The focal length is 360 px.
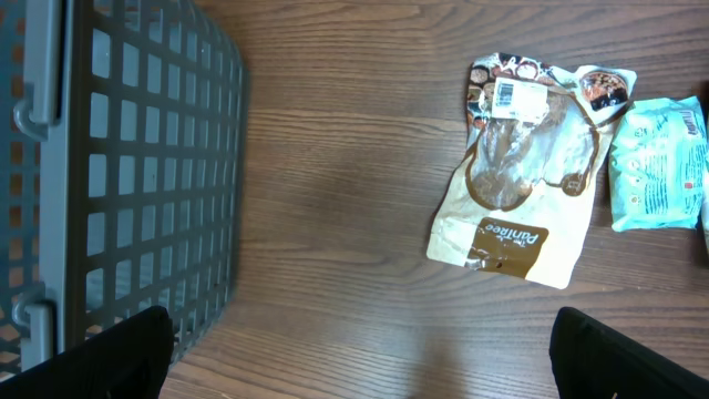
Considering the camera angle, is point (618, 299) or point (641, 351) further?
point (618, 299)

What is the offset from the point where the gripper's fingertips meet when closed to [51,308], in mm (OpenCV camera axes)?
(-159, 23, 91)

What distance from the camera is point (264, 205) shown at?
1.490 feet

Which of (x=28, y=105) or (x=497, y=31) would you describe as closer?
(x=28, y=105)

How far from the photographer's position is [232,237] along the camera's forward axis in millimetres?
440

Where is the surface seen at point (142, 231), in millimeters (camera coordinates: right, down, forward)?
(-160, 22, 267)

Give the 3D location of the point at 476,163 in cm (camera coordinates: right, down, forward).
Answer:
(12.9, -4.0, 38.4)

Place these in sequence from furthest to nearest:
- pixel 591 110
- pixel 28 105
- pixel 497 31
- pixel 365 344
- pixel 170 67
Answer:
pixel 365 344
pixel 497 31
pixel 591 110
pixel 170 67
pixel 28 105

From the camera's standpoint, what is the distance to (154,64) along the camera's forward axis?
0.873 ft

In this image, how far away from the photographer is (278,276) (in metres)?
0.46

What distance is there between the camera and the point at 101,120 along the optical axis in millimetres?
222

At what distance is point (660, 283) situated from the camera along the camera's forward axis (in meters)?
0.37

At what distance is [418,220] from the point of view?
415 millimetres

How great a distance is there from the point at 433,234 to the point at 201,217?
0.24 meters

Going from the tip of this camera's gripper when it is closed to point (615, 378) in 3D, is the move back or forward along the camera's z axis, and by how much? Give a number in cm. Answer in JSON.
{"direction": "back", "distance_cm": 2.6}

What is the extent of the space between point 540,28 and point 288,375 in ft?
1.65

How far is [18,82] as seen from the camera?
0.39 meters

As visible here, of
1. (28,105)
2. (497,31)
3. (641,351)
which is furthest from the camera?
(497,31)

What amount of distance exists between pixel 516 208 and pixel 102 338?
1.209ft

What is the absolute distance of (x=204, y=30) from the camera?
1.086ft

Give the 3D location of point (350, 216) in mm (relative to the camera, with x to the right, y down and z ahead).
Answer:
(-7, 19, 431)

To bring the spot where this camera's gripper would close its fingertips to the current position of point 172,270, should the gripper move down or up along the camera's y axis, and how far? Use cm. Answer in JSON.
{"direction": "down", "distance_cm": 2.7}

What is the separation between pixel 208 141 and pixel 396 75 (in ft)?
0.70

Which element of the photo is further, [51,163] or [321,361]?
[321,361]

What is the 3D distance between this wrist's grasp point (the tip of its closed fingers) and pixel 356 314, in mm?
359

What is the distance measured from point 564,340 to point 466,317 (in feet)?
1.14

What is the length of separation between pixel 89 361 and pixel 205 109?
1.029 ft
